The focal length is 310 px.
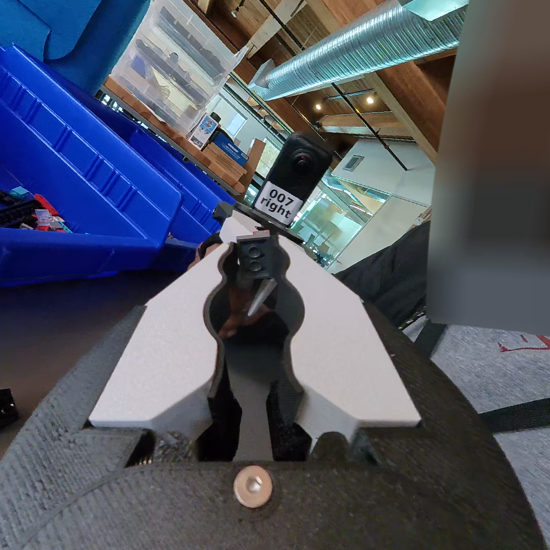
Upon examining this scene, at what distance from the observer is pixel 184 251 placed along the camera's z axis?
1.131 ft

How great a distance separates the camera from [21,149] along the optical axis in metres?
0.294

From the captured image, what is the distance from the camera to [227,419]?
23.7 centimetres

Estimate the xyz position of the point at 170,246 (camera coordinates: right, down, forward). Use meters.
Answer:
(-0.109, -0.030, 0.314)

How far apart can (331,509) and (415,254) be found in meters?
0.379

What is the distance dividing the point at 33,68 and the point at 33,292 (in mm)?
248

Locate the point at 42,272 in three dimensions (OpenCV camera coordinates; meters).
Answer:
(-0.140, -0.001, 0.176)

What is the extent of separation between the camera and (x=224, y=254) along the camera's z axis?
120 millimetres

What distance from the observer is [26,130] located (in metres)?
0.292

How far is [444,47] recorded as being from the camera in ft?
7.354

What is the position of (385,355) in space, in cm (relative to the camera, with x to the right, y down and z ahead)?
(2.7, 2.0, 8.0)

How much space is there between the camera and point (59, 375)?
0.168 meters

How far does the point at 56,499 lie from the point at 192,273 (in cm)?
7.0

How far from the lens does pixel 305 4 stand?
3.840 meters

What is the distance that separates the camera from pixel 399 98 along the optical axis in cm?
368.8
